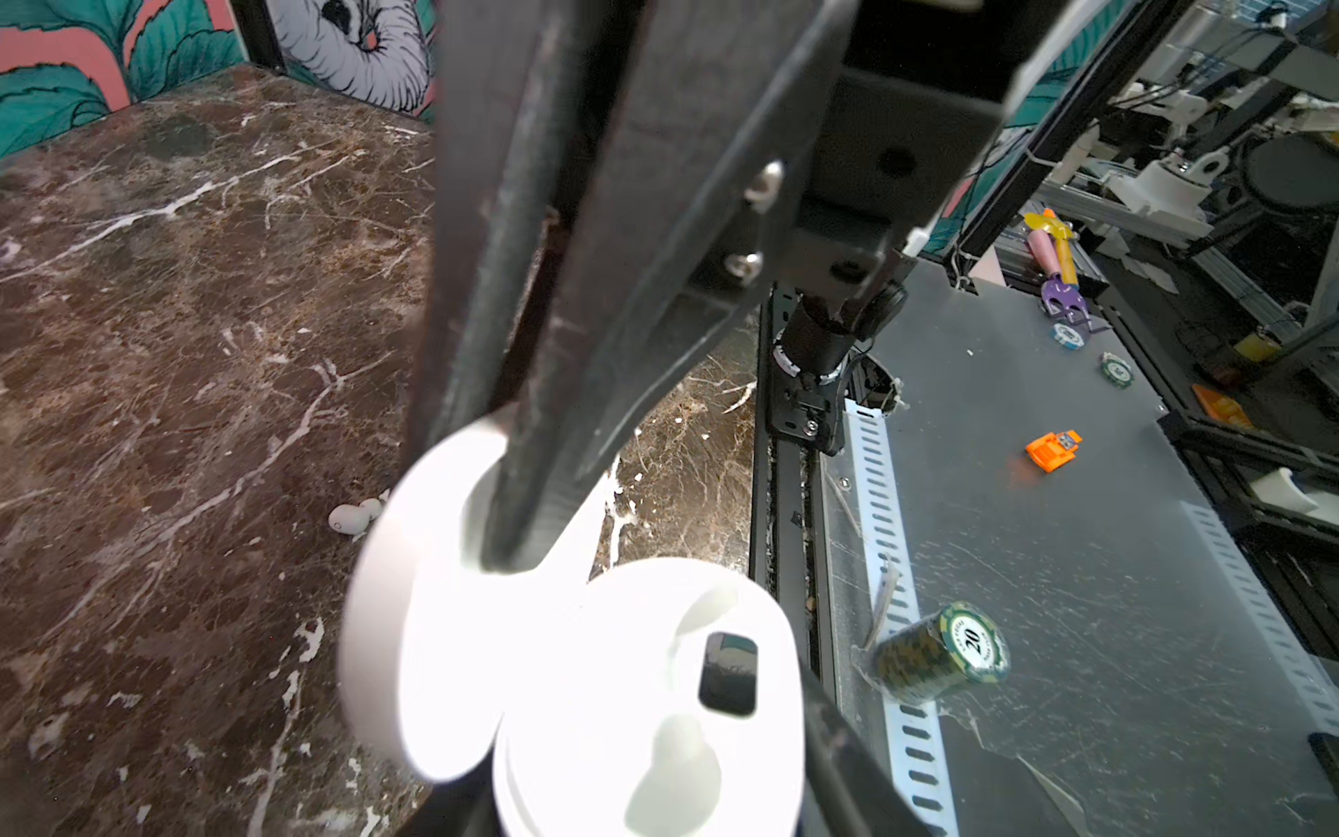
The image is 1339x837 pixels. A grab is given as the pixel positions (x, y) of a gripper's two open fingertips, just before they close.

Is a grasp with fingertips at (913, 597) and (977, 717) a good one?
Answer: Yes

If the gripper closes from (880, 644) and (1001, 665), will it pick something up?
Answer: Yes

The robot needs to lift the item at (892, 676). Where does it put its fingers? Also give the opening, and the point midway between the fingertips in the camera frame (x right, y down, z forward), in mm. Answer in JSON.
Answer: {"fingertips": [[910, 601], [973, 714]], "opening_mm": 61, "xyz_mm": [175, 144, 288]}

